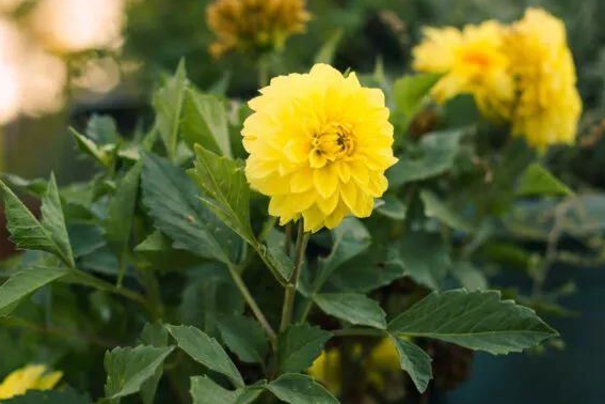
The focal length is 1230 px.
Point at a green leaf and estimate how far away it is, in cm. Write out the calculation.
Position in the image: (472, 322)
Opposite edges: (388, 322), (555, 332)
Span in the image = sqrt((555 - 388)**2 + (332 - 322)**2) = 167 px
Physical span ~ 9.1 cm
Depth = focal length * physical span / span in the image = 1230 * 9.1 / 167 = 67.0 cm
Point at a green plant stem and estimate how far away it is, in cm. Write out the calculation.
Position in the image: (293, 277)
Opposite edges: (282, 331), (303, 220)
Span in the image = sqrt((303 - 282)**2 + (331 - 220)**2) = 113 px
Physical span ~ 6.2 cm
Depth = focal length * physical span / span in the image = 1230 * 6.2 / 113 = 67.5 cm
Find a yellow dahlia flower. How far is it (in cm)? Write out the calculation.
Position in the image: (319, 148)
Opposite edges: (311, 71), (328, 227)
Span in the image = sqrt((328 - 311)**2 + (227 - 71)**2) = 157 px
Physical span ~ 7.9 cm
Depth = focal length * physical span / span in the image = 1230 * 7.9 / 157 = 61.9 cm
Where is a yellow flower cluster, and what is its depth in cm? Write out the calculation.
Position in the image: (509, 73)
Opposite edges: (424, 36), (579, 105)
Span in the image = sqrt((579 - 424)**2 + (105 - 36)**2) = 170 px
Physical span ~ 11.6 cm
Depth = focal length * physical span / span in the image = 1230 * 11.6 / 170 = 83.9 cm
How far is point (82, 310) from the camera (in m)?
0.80
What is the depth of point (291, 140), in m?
0.61
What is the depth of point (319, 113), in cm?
61.8
